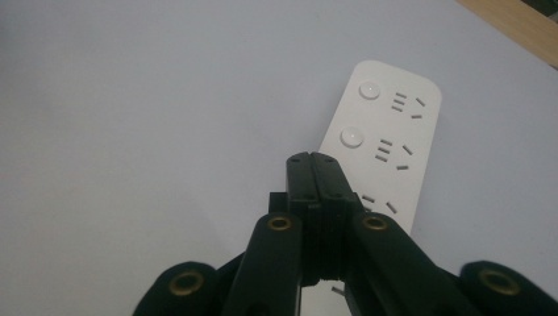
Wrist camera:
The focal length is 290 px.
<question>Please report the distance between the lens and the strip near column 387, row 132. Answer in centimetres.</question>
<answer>Roughly 18.8 cm.</answer>
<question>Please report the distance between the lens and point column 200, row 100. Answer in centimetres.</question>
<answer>Roughly 23.0 cm.</answer>
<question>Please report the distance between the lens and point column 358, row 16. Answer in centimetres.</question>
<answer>Roughly 28.3 cm.</answer>
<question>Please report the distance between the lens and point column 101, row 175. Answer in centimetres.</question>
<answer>Roughly 19.9 cm.</answer>
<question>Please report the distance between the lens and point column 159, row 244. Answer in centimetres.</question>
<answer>Roughly 18.1 cm.</answer>
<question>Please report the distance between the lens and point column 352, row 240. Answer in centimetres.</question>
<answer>Roughly 7.1 cm.</answer>
